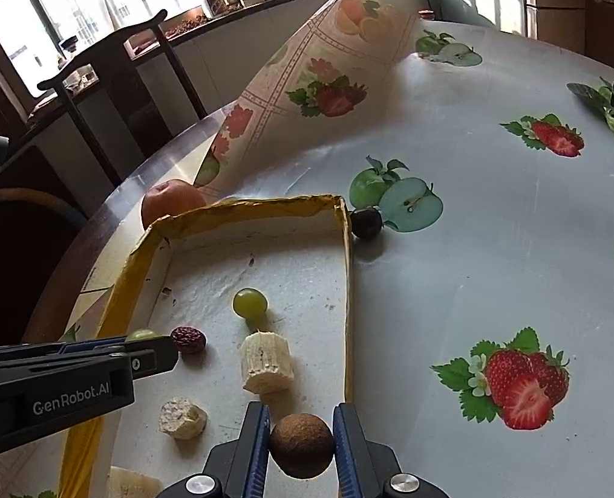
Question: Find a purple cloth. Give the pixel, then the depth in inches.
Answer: I can't answer that: there isn't a purple cloth in the photo.

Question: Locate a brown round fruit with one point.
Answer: (301,444)

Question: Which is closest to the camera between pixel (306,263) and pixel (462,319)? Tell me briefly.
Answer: Pixel (462,319).

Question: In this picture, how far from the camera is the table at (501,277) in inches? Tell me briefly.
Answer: 10 inches.

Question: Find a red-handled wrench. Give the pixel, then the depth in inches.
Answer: The camera can't see the red-handled wrench from here.

